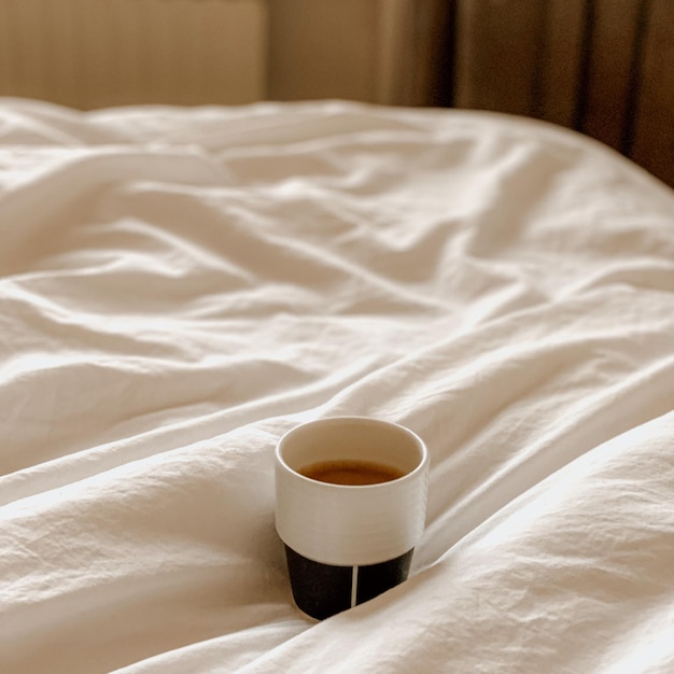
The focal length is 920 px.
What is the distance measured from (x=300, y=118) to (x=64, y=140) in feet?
1.05

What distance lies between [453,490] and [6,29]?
193 centimetres

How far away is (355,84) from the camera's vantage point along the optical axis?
8.24 feet

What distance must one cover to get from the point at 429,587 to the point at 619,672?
10 cm

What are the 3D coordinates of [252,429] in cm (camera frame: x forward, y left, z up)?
(58, 5, -6)

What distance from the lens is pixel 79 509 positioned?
49 centimetres

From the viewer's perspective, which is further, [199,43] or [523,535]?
[199,43]

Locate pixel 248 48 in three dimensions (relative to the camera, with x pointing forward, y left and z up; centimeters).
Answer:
(231, 22, 72)

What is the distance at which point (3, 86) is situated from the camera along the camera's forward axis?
2197 mm

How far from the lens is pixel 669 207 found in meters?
1.10

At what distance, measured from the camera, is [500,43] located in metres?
1.79

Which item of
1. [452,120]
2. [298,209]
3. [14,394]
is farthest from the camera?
[452,120]

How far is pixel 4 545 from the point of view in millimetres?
464

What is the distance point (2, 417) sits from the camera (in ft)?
2.00

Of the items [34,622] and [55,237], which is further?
[55,237]

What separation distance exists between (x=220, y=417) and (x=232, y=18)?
1846 mm

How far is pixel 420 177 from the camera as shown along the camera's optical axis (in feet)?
3.93

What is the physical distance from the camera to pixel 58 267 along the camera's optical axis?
87 cm

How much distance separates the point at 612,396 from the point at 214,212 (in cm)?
49

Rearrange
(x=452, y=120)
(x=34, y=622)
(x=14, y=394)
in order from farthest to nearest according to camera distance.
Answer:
(x=452, y=120) > (x=14, y=394) > (x=34, y=622)

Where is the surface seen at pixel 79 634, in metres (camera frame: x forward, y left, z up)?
(0.45, 0.13, -0.15)

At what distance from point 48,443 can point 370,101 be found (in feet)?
6.82
